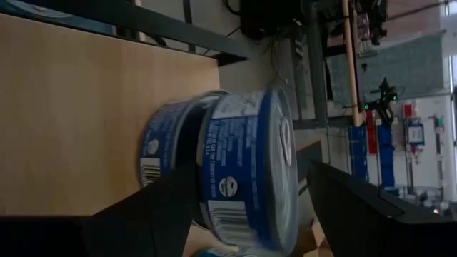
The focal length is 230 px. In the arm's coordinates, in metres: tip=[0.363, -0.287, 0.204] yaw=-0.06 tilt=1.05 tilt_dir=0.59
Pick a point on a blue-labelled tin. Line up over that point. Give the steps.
Blue-labelled tin: pixel (235, 168)
Spot straight below the gripper: (253, 169)
Offset right in the picture: about -0.013 m
Offset up in the picture: about 0.000 m
Picture right, in the arm's axes = (cos(yaw), sin(yaw)) = (cos(-0.06), sin(-0.06)) = (0.998, -0.060)
Picture up, in the arm's axes = (-sin(yaw), cos(yaw)) = (0.060, 0.998)
Move = offset right * picture right + offset up * picture up = -0.013 * (0.998, -0.060) + 0.000 * (0.060, 0.998) = (-0.013, 0.001) m
New position = tip + move = (0.363, -0.287) + (-0.013, 0.001) = (0.350, -0.286) m
Distance to move = sqrt((-0.013)^2 + 0.001^2) = 0.013 m
Lined up before moving (within 0.02 m)? 0.013 < 0.02, so yes
